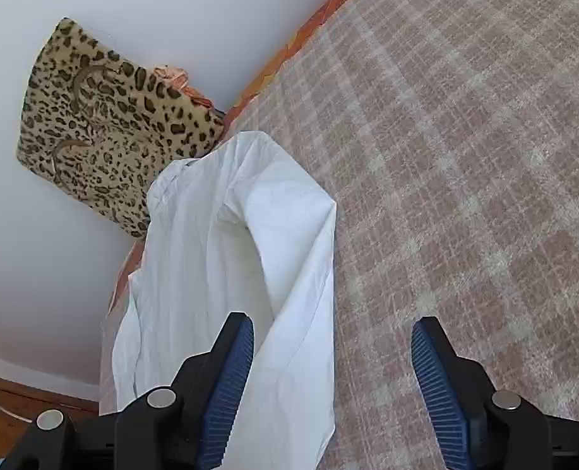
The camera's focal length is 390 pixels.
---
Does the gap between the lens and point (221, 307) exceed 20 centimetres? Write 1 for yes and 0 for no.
1
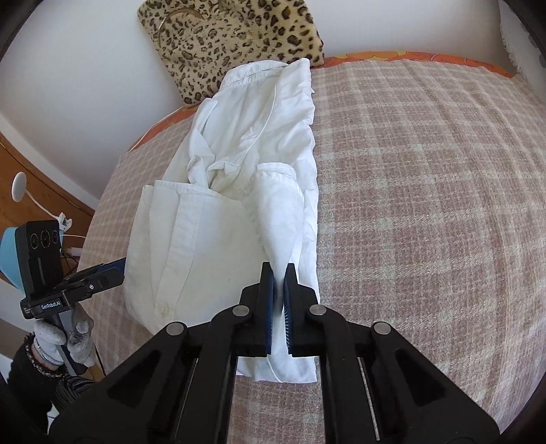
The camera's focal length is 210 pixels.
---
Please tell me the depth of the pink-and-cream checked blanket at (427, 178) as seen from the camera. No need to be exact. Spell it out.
fifteen centimetres
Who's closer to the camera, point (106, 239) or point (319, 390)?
point (319, 390)
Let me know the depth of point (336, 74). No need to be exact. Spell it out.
twenty-eight centimetres
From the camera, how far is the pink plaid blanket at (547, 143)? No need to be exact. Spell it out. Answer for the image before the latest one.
eighteen centimetres
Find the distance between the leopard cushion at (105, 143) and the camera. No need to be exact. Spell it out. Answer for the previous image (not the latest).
sixty-four centimetres
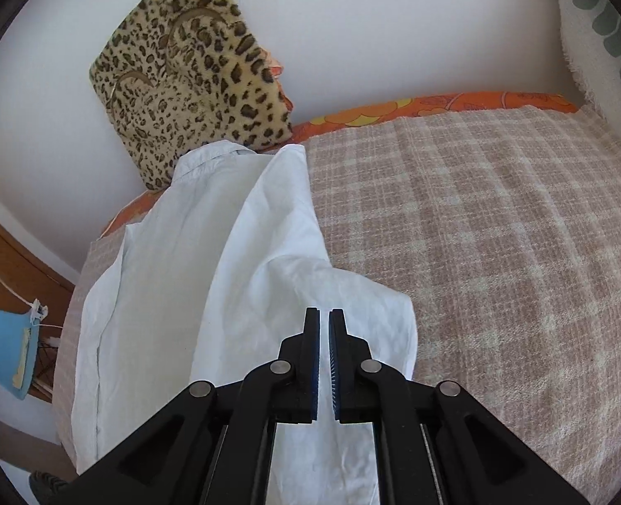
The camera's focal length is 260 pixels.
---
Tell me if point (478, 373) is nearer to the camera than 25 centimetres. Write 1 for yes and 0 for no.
1
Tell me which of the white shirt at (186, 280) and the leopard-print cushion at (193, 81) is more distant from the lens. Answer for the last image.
the leopard-print cushion
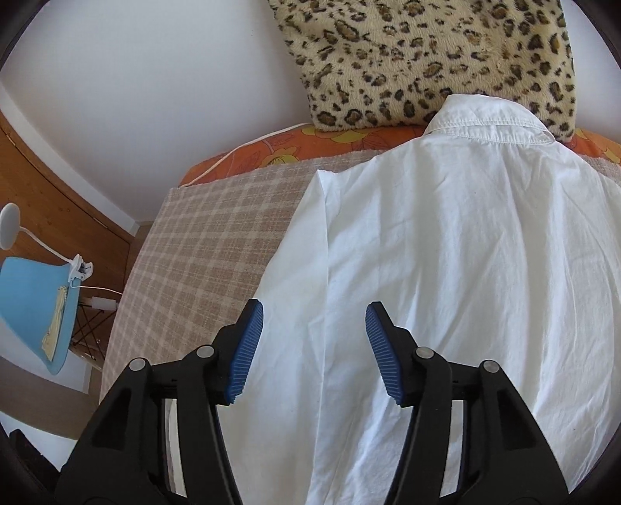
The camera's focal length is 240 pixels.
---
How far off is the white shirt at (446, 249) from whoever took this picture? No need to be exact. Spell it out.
fifteen centimetres
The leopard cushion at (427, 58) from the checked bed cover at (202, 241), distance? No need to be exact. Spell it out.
thirty-four centimetres
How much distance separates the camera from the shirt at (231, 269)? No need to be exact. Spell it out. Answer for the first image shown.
thirty-seven centimetres
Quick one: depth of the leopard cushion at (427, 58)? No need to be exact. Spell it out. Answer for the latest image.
eighteen centimetres
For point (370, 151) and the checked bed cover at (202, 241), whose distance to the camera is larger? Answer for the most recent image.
the checked bed cover at (202, 241)
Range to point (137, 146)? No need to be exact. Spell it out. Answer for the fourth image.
fifty-seven centimetres
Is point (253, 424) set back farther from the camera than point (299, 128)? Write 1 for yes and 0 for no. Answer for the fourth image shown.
0
